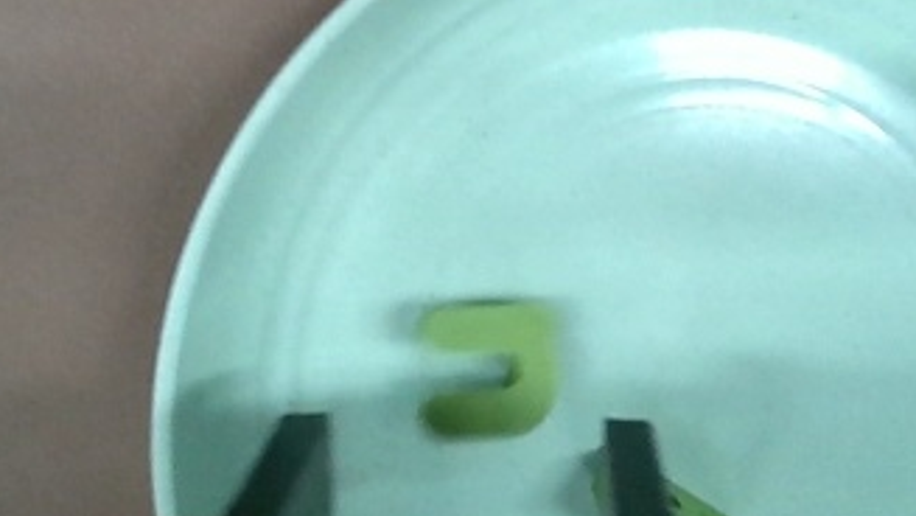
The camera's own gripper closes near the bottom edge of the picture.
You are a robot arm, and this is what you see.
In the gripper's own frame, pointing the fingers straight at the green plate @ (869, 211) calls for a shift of 7.5 centimetres to the right and 3.7 centimetres up.
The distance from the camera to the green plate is 20.9 centimetres.
